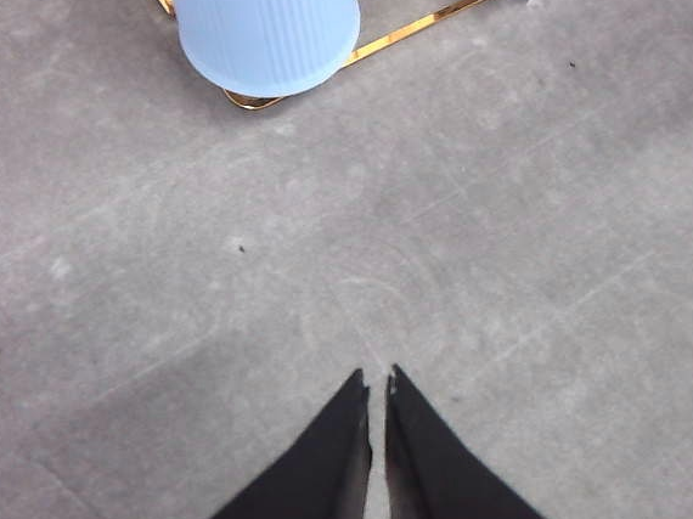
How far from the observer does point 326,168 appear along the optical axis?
0.940 ft

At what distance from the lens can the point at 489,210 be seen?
0.283 m

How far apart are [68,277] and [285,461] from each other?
21.0cm

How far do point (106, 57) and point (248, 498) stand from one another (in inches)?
11.31

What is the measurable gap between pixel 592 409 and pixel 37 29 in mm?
343

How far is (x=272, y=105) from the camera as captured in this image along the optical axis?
0.976 ft

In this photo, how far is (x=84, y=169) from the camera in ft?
0.914

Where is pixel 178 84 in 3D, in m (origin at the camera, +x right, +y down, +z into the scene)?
(-0.089, -0.093, 0.298)

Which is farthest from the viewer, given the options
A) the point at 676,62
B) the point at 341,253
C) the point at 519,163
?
the point at 676,62

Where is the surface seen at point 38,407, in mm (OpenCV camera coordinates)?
(-128, 62, 240)

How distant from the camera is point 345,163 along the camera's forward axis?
28.8 cm

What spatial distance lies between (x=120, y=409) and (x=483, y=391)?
0.158 metres

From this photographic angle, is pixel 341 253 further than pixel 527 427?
Yes

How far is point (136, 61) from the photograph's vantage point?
0.302 metres

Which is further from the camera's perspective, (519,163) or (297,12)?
(519,163)

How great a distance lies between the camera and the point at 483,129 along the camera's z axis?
0.983 ft

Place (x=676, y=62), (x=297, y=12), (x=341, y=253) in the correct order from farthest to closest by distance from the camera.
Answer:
(x=676, y=62) > (x=341, y=253) > (x=297, y=12)

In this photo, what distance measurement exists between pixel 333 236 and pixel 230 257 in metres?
0.050

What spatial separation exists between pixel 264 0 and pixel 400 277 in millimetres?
134

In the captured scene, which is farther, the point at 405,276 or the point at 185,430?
the point at 405,276

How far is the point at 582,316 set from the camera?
0.266 metres

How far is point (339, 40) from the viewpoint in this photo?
252 millimetres

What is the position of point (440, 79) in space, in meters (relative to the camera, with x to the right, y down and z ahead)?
(0.053, -0.102, 0.309)
